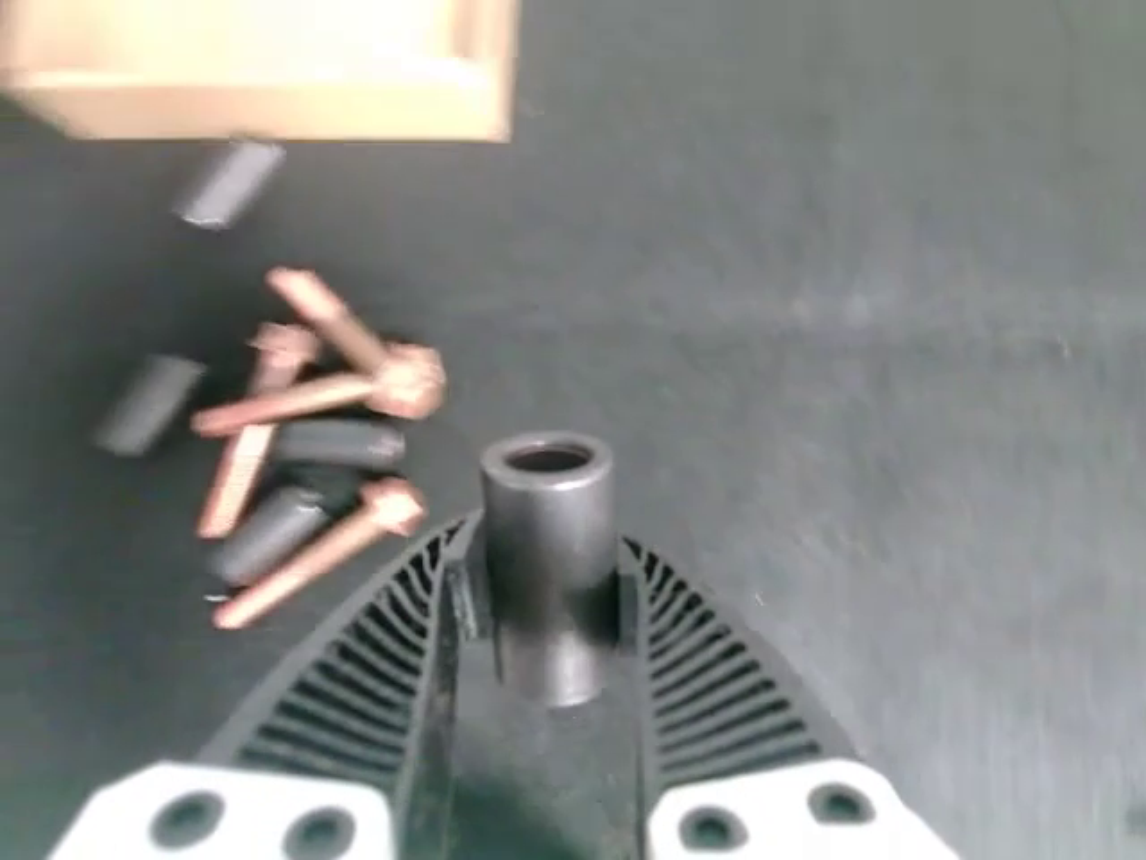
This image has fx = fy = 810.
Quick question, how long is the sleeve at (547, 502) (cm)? Probably 4.5 cm.
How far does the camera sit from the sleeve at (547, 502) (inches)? Its depth is about 4.6 in.
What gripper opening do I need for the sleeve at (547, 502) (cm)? Around 2.0 cm, I'd say.
